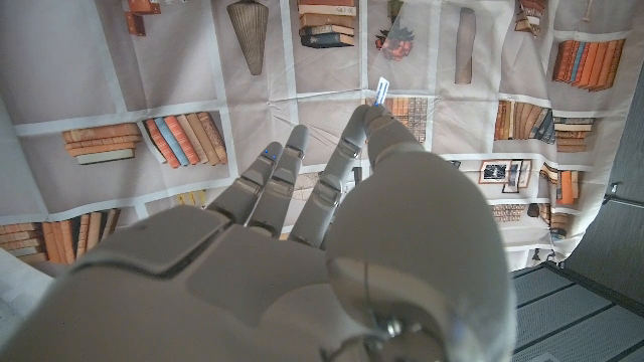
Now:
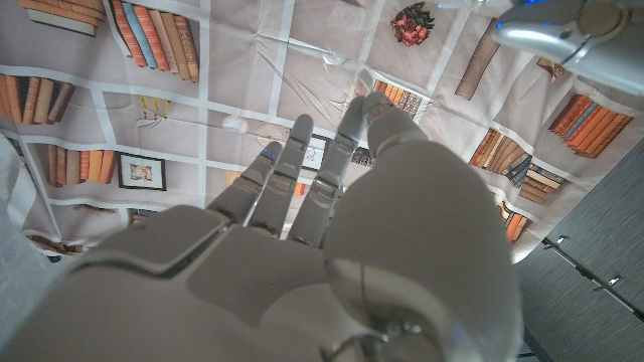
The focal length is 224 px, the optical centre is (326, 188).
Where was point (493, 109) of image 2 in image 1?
[494, 82]
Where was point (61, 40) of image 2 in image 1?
[106, 171]
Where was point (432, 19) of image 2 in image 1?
[411, 32]
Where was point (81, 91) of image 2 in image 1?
[126, 210]
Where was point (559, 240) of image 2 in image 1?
[614, 188]
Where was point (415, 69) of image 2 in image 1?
[411, 77]
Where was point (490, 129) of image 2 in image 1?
[500, 101]
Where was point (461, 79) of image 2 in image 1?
[455, 69]
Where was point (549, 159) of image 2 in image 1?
[568, 106]
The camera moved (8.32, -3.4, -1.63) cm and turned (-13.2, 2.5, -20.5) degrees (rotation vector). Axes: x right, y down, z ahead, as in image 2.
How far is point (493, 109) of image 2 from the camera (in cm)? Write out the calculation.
Same point in image 1: (494, 82)
Lens distortion: small, but non-square pixels can throw off triangulation
Depth by eye ≈ 60.2 cm
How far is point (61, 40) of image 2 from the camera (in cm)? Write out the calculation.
Same point in image 1: (106, 171)
Lens distortion: small, but non-square pixels can throw off triangulation
Depth by eye ≈ 42.1 cm
